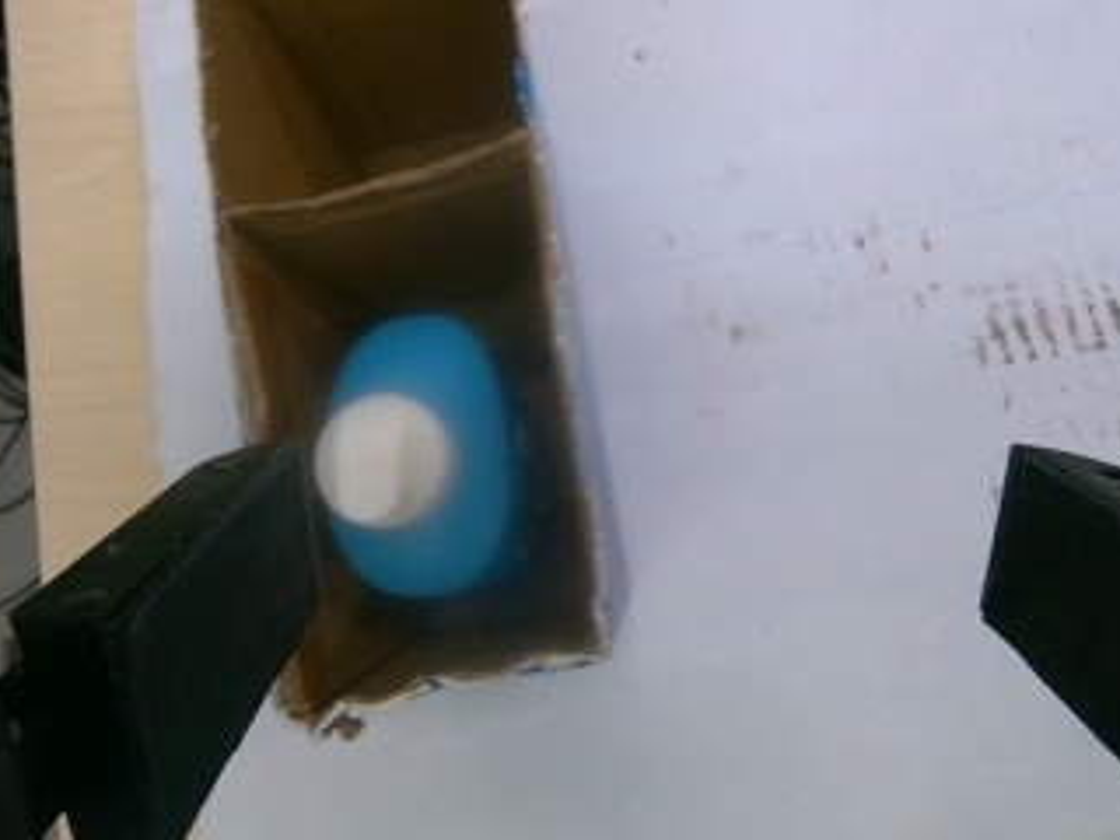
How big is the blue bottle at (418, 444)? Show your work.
Actual size ≈ 8.2 cm
Edge pixels: (418, 316), (418, 596)
Size in pixels = 596 - 316 = 280 px
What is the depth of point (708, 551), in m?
0.368
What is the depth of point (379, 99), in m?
0.349
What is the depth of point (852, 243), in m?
0.376
